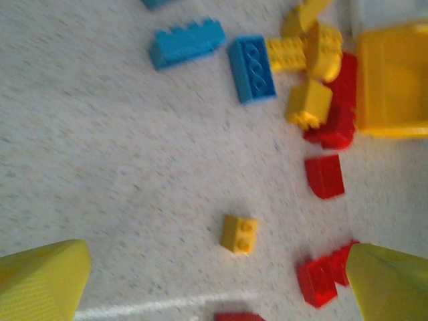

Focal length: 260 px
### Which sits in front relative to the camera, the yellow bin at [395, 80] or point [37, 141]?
point [37, 141]

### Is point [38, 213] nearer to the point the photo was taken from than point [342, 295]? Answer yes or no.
Yes.

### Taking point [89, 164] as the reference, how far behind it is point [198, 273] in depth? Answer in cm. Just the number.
3.3

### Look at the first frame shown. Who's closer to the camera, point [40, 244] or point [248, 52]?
point [40, 244]

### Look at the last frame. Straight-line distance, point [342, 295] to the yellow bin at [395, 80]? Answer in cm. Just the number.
30.3

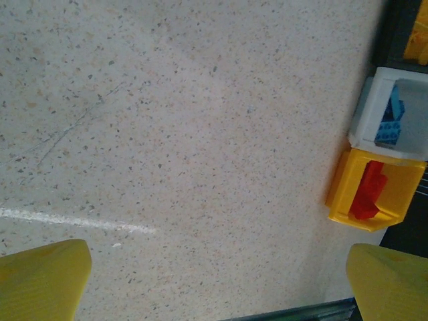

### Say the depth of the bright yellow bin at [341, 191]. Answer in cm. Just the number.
40.5

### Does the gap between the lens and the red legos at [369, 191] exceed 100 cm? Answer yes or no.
No.

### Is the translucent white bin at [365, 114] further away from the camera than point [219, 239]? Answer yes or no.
Yes.

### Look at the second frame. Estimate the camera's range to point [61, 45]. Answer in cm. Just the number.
17.3

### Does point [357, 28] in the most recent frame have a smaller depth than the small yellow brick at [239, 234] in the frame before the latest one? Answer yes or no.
No.

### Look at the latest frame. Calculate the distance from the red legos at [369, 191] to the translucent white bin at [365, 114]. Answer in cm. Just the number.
16.1

